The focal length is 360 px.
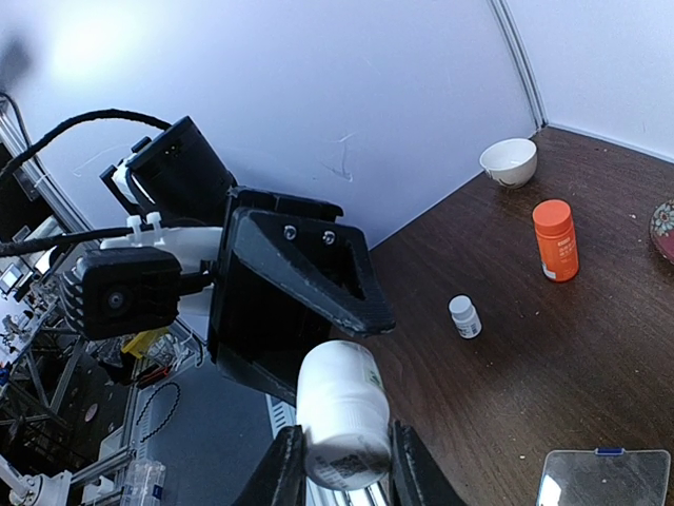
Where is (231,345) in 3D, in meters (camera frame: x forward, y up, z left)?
(0.166, -0.047, 0.055)

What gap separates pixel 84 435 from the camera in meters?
2.19

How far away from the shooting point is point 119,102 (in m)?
0.54

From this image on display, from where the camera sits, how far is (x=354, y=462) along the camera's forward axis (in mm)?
79

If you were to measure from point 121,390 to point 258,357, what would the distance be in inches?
122.69

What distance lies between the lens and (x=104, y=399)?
8.085 ft

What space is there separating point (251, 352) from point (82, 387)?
161.32 inches

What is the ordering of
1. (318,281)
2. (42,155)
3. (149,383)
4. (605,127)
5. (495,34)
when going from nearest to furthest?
(318,281), (42,155), (605,127), (495,34), (149,383)

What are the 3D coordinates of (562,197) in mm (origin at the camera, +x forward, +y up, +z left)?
(547, 93, -392)

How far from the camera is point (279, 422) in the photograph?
0.51 m

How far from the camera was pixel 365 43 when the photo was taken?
622mm

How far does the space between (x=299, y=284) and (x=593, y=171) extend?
0.66 metres

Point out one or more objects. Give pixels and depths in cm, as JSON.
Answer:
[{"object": "orange capped bottle", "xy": [555, 240], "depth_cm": 39.5}, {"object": "small white-capped vial", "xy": [461, 315], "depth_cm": 43.5}]

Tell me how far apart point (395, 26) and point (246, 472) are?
2.765ft

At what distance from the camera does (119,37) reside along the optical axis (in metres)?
0.49

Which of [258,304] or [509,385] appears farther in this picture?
[509,385]

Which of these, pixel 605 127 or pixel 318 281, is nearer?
pixel 318 281

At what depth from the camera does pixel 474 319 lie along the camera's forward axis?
1.450ft
